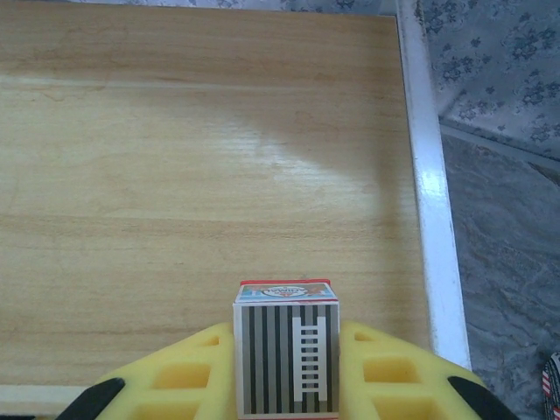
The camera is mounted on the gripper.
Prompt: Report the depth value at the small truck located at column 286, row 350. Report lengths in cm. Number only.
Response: 7.9

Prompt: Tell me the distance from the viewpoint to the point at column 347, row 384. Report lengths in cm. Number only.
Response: 6.0

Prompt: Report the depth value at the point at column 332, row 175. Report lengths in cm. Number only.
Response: 15.6

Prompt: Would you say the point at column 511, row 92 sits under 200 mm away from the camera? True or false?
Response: False.

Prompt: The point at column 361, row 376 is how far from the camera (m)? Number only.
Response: 0.065

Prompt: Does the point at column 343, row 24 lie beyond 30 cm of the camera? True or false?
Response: False.

